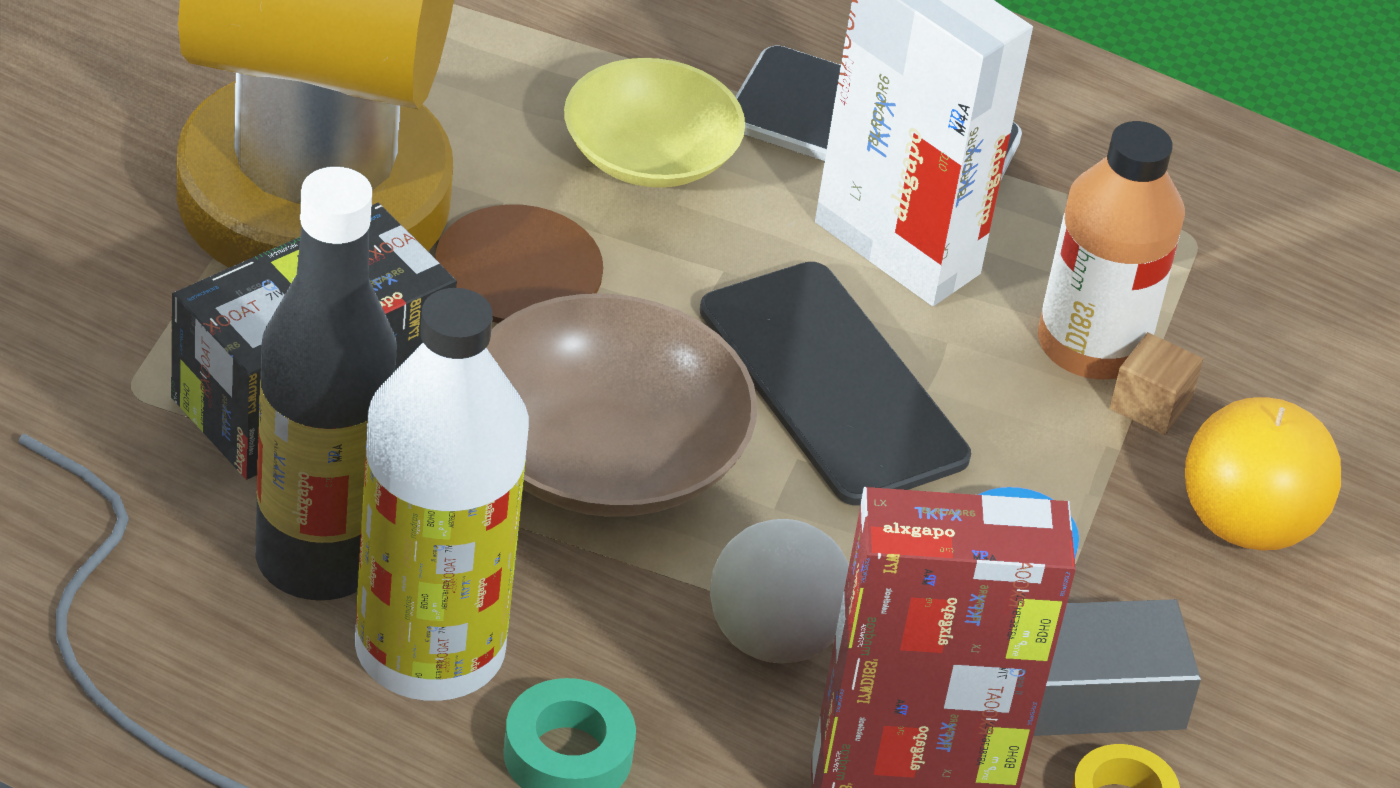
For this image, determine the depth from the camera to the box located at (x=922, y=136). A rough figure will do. 1.9 m or so.
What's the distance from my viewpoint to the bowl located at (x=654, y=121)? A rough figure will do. It's about 2.1 m away.
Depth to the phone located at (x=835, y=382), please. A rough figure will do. Somewhere near 1.9 m.
